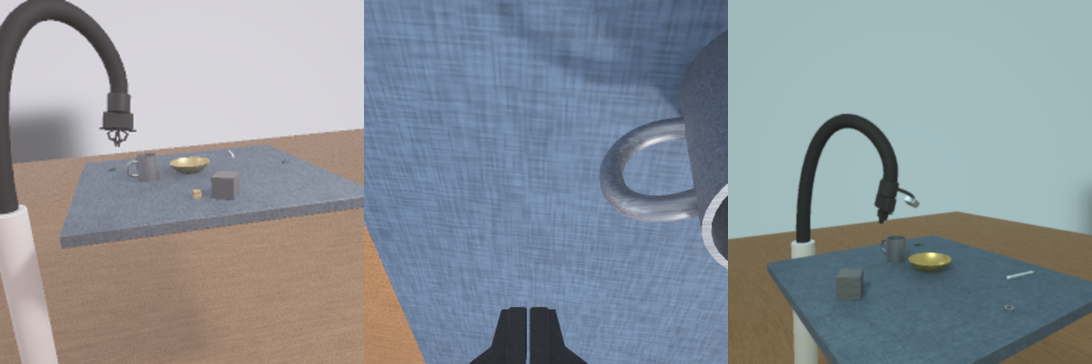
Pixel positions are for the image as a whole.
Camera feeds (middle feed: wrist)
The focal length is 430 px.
**Question:** farther from camera: point (623, 311) than point (448, 203)? Write 1 for yes and 0 for no.
**Answer:** 1

**Question:** What's the depth of point (423, 54) in this frame in cm?
**Answer:** 20.0 centimetres

**Question:** For this image, determine the depth of point (489, 7). Answer in cm.
**Answer:** 18.0 centimetres

**Question:** Length of the straight line joining point (387, 50) and point (423, 54) in cm?
**Answer:** 1.8 centimetres

**Question:** i need the depth for point (414, 48)
Answer in cm.
**Answer:** 19.9 centimetres

**Question:** camera to point (433, 259) distance pls
Answer in cm.
**Answer:** 32.5 centimetres

**Question:** I want to know how far point (623, 311) is from point (433, 259). Answer in cm.
**Answer:** 15.1 centimetres

